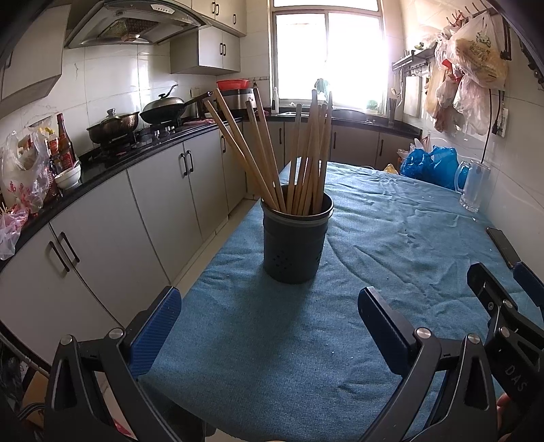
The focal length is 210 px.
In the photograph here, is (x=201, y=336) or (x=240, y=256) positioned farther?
(x=240, y=256)

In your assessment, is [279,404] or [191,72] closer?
[279,404]

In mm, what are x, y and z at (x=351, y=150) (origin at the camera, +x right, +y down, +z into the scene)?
(617, -586, 1422)

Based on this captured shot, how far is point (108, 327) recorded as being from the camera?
62.7 cm

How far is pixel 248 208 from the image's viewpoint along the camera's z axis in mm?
1808

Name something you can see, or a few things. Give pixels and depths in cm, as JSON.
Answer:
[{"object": "dark grey perforated utensil holder", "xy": [294, 240], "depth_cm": 21.7}, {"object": "blue tablecloth", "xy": [391, 245], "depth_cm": 31.4}]

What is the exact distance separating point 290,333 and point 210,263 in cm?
14.9

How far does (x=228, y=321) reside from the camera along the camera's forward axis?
21.0 cm

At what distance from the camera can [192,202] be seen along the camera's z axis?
3.842 ft

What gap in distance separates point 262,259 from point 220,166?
1.246 meters

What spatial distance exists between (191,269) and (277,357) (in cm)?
117.5

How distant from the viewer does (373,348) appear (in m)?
0.174

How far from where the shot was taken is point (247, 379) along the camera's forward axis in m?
0.155

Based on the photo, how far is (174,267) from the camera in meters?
1.091

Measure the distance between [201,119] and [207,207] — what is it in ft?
2.391

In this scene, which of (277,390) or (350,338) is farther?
(350,338)

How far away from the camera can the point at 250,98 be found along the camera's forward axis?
1442 mm

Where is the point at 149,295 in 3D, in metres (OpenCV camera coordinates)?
(-0.617, 0.352, 0.903)
